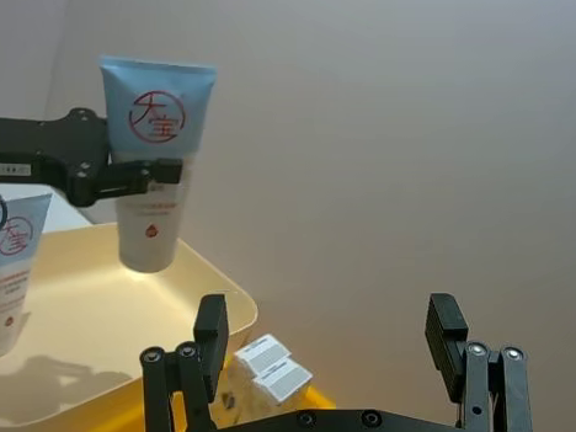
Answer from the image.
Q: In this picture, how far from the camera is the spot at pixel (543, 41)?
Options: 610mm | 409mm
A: 409mm
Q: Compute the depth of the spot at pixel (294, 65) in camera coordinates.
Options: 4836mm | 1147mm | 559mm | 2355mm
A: 559mm
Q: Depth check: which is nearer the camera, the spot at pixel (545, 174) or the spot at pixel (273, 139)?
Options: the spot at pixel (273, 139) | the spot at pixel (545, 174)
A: the spot at pixel (545, 174)
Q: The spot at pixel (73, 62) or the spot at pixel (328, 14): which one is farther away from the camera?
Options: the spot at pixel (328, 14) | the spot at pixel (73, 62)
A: the spot at pixel (73, 62)
